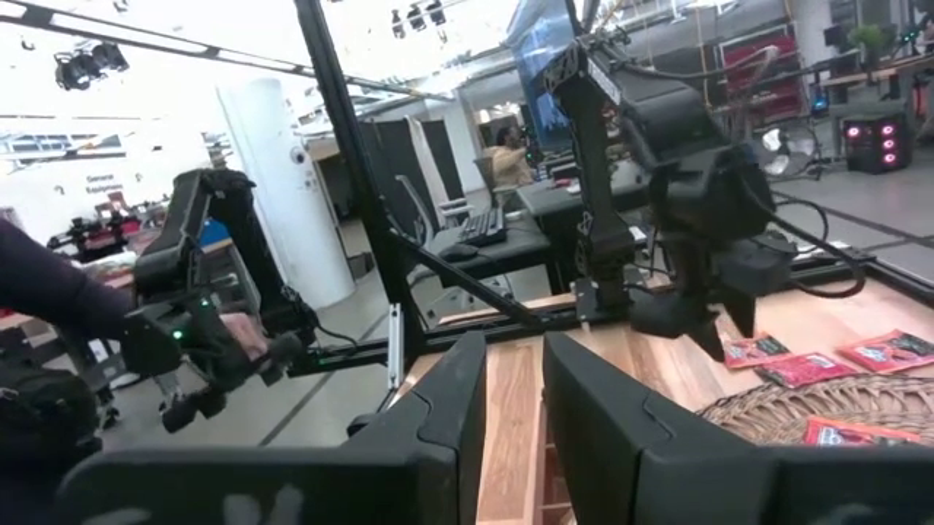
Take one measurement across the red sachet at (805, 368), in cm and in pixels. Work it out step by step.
True span ~ 8.3 cm
Edge pixels: (764, 378), (839, 361)
Span in the image = sqrt((839 - 764)**2 + (378 - 361)**2) = 77 px
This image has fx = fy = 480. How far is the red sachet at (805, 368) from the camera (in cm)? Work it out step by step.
Distance from the camera = focal length * true span / span in the image = 480 * 8.3 / 77 = 51.7 cm
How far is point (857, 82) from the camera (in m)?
4.263
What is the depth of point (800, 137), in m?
4.552
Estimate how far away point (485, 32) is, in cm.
465.5
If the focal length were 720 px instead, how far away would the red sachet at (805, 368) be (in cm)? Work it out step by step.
Distance from the camera = focal length * true span / span in the image = 720 * 8.3 / 77 = 77.6 cm
